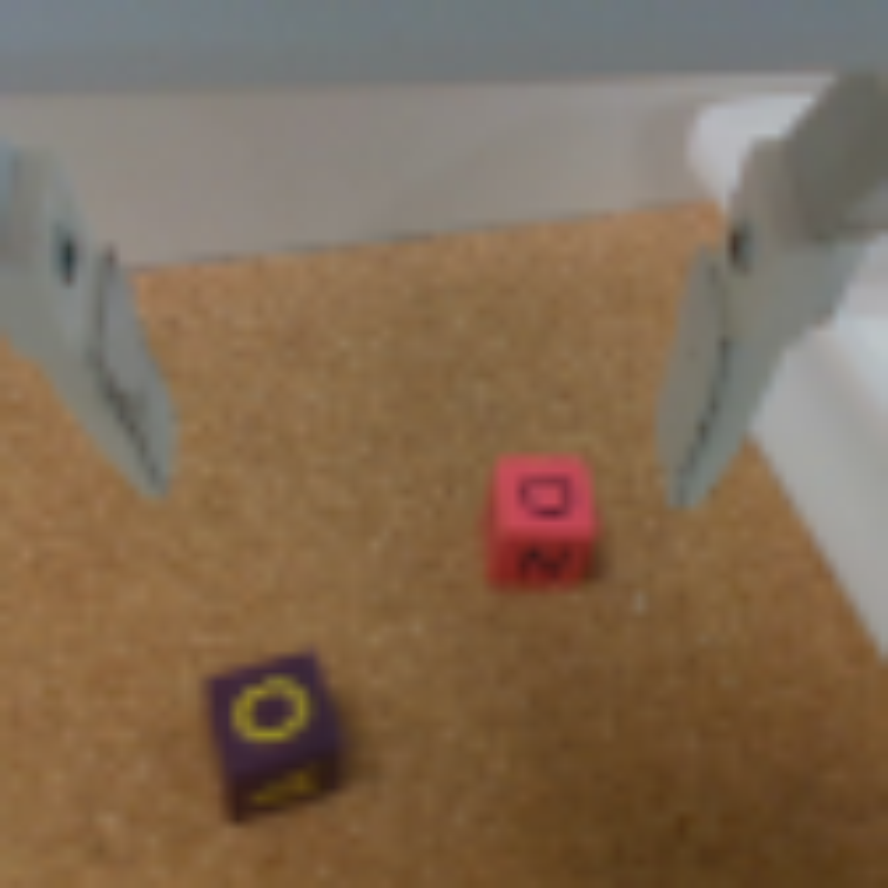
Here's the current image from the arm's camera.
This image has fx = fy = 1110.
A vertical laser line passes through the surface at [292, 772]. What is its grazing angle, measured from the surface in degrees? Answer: about 6 deg
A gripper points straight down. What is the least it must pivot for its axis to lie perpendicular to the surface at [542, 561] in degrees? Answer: about 86 deg
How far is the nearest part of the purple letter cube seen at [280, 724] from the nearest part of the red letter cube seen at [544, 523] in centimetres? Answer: about 8 cm
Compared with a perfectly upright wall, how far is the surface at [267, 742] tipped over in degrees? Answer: about 82 deg
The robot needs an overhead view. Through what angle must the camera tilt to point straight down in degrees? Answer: about 39 deg
